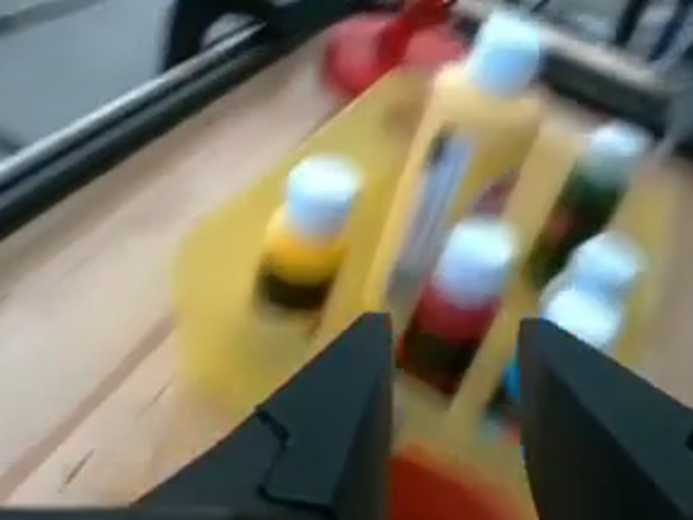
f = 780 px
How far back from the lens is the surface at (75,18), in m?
About 2.362 m
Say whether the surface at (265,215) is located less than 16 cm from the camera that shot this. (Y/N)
N
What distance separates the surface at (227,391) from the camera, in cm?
About 33.0 cm
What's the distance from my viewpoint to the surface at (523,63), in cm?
About 30.6 cm
